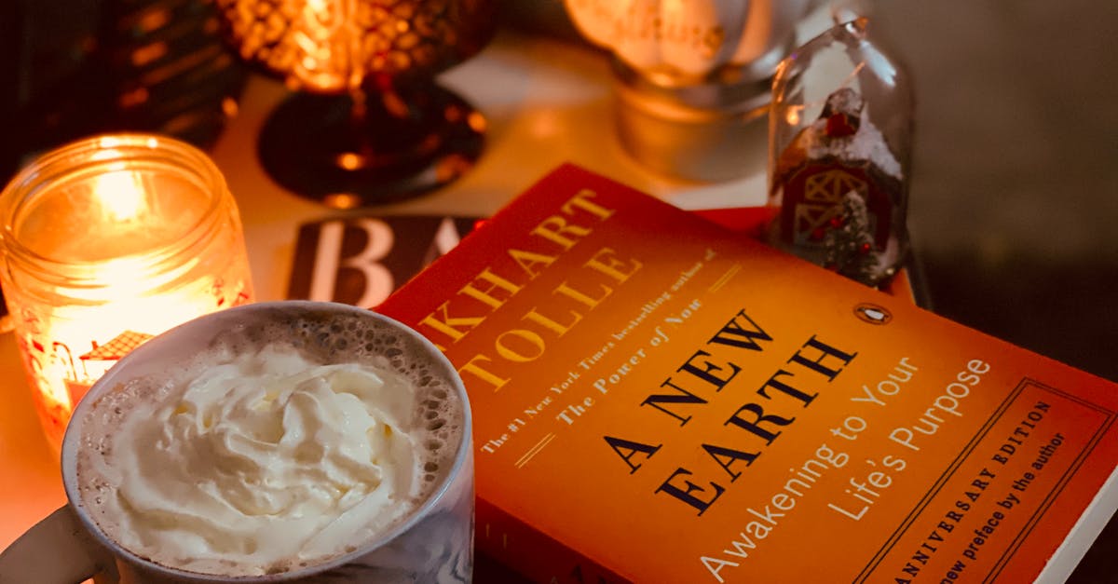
From this vantage point, how far off is the whipped cream swirl? In inches, please. Answer in a sentence. From where the picture was taken, the whipped cream swirl is about 15 in away.
Which is nearer to us in this shot, the spot at [561, 406] or the mug rim located at [298, 572]? Answer in a sentence. Between the mug rim located at [298, 572] and the spot at [561, 406], the nearer to the camera turns out to be the mug rim located at [298, 572].
Checking: how far is the spot at [83, 465] from my camera right now? In inches, please. Answer in a sentence. The distance between the lens and the spot at [83, 465] is 16 in.
The spot at [303, 332] — depth? In inches, please. Answer in a sentence. The z-distance from the camera to the spot at [303, 332] is 17 in.
How far into the scene is the spot at [946, 335], counting from the camera? In inches, please. Answer in a sentence. The picture puts the spot at [946, 335] at a depth of 19 in.
The spot at [303, 332] to the whipped cream swirl located at [266, 465], how far? In inches, please. Answer in a sentence. distance from the spot at [303, 332] to the whipped cream swirl located at [266, 465] is roughly 2 in
